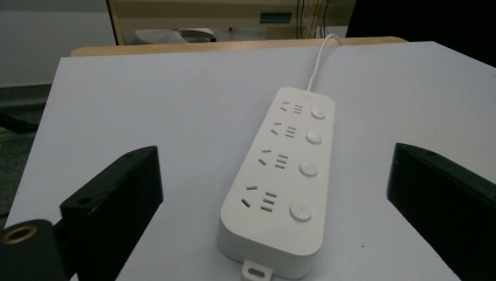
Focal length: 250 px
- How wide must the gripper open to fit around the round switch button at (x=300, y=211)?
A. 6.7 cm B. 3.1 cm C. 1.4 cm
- C.
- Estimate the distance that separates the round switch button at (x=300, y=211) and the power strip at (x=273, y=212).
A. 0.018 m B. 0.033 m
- A.
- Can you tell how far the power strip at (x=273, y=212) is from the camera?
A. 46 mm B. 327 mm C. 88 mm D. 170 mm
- D.
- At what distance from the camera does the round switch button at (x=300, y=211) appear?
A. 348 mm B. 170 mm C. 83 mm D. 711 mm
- B.
